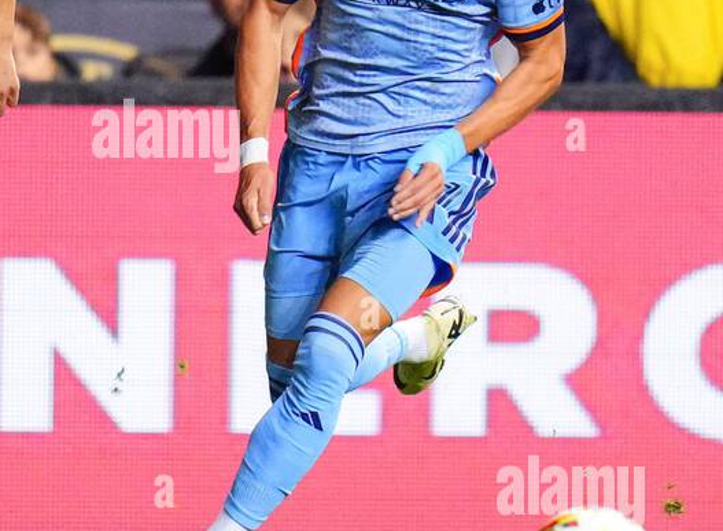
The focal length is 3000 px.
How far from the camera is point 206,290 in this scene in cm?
996

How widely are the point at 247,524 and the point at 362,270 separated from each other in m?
0.72

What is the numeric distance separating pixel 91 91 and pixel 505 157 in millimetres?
1398

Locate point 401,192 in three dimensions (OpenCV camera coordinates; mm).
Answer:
(100, -183, 7563)

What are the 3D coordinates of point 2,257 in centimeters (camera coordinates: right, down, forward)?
(-119, -3, 991)

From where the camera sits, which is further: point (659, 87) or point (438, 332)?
point (659, 87)

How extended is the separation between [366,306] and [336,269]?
36 centimetres

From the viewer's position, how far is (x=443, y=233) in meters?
7.84

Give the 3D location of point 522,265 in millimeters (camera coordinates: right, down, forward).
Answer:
(533, 0, 10035)

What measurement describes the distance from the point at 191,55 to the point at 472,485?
7.86ft

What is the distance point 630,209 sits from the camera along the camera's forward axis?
10.1m

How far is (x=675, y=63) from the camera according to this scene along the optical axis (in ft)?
34.3

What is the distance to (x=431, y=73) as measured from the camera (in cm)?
783

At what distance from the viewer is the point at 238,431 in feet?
32.6

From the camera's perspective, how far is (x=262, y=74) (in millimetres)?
7870

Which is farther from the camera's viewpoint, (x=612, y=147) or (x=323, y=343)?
(x=612, y=147)

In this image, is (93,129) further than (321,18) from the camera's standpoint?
Yes

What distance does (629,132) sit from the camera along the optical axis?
1013 cm

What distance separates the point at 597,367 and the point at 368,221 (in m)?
2.36

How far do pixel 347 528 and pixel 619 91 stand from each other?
5.66 ft

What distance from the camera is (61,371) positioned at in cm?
986
